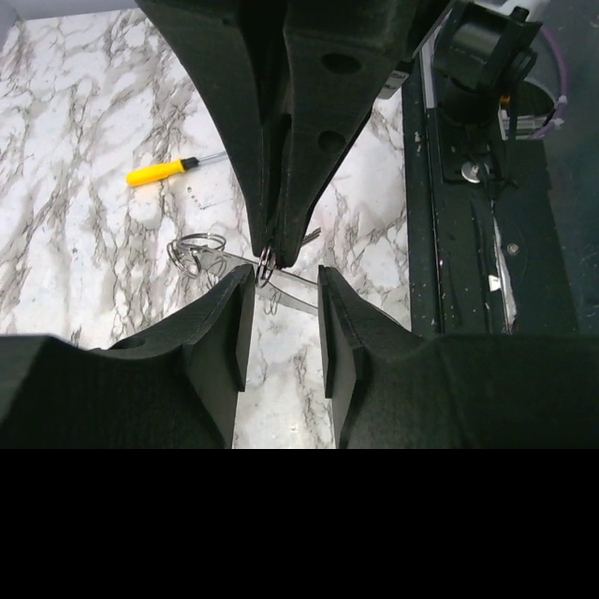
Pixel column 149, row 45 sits 60.2 cm from the camera.
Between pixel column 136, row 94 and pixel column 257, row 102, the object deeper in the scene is pixel column 136, row 94.
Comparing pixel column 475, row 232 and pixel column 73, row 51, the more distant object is pixel column 73, row 51.
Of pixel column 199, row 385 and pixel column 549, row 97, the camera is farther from pixel column 549, row 97.
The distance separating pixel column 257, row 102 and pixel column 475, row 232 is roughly 36.8 cm.
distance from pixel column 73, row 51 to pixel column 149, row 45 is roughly 14.5 cm
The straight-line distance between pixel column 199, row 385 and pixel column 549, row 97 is 53.3 cm.
